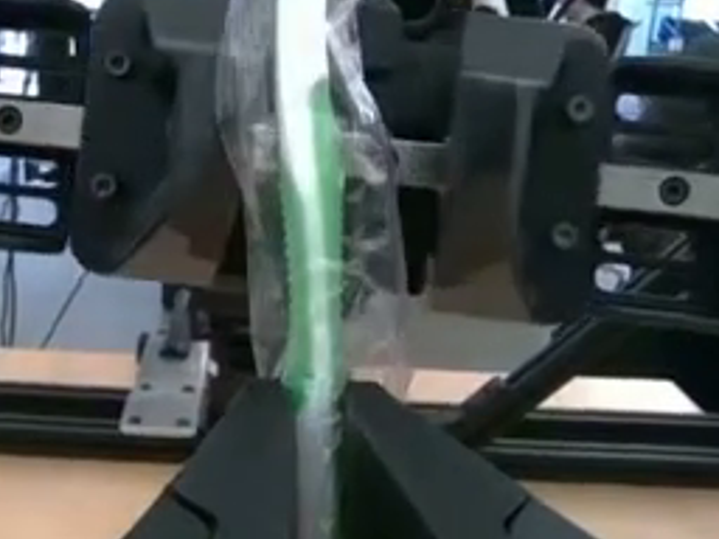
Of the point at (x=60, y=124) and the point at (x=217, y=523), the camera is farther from the point at (x=60, y=124).
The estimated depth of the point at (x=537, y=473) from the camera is 0.61 metres.
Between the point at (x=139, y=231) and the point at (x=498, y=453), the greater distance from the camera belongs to the point at (x=498, y=453).
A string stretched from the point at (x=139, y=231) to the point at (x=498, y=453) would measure 0.47 metres.
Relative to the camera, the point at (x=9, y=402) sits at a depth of 0.61 metres.
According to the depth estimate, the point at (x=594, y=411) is 0.68 metres from the camera.
